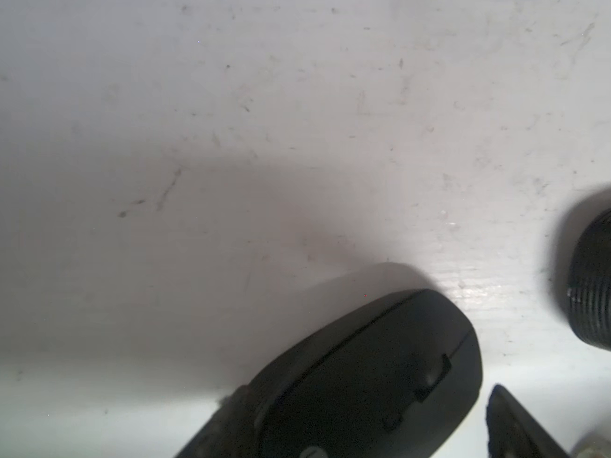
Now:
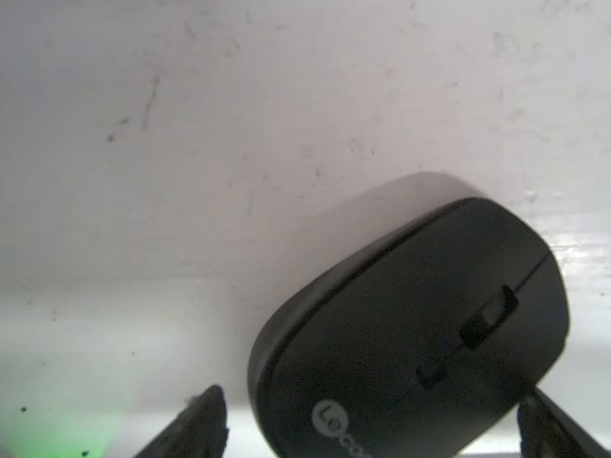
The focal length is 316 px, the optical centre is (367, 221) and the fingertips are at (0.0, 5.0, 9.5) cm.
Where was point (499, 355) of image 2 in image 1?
[437, 405]
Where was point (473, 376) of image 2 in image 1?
[420, 421]
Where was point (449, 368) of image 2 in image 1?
[405, 416]
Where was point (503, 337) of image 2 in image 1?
[440, 391]
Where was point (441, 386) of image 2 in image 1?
[398, 430]
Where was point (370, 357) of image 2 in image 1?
[348, 410]
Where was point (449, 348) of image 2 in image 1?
[404, 402]
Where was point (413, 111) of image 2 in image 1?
[386, 220]
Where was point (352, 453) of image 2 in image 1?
out of view
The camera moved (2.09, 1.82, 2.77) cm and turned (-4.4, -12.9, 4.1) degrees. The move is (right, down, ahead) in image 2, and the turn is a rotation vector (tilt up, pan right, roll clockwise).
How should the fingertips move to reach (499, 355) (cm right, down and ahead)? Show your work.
In image 1: (437, 405)
Lens distortion: small
Without the rotation = (437, 405) rotated by (4.4, 12.9, -4.1) degrees = (525, 379)
Disparity in x = 525 - 499 = 26 px
Pixels from centre = 525 - 367 = 158 px
Depth = (focal length · move right - pixels from centre · move ahead) / disparity = (316 · 2.09 - 158 · 2.77) / 26 = (660.44 - 437.66) / 26 = 222.78 / 26 = 8.6 cm
Right of the camera ≈ 3.6 cm
Down from the camera ≈ 3.4 cm
Offset = (right, down, depth) - fingertips = (3.6, 3.4, 8.6) - (0.0, 5.0, 9.5) = (3.6, -1.6, -0.9) cm
Is that point where the fingertips would close? no
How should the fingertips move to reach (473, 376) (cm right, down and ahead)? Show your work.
In image 1: (420, 421)
Lens distortion: small
Without the rotation = (420, 421) rotated by (4.4, 12.9, -4.1) degrees = (507, 394)
Disparity in x = 507 - 473 = 34 px
Pixels from centre = 507 - 367 = 140 px
Depth = (focal length · move right - pixels from centre · move ahead) / disparity = (316 · 2.09 - 140 · 2.77) / 34 = (660.44 - 387.8) / 34 = 272.64 / 34 = 8.0 cm
Right of the camera ≈ 2.7 cm
Down from the camera ≈ 3.7 cm
Offset = (right, down, depth) - fingertips = (2.7, 3.7, 8.0) - (0.0, 5.0, 9.5) = (2.7, -1.3, -1.5) cm
Is that point where the fingertips would close? no
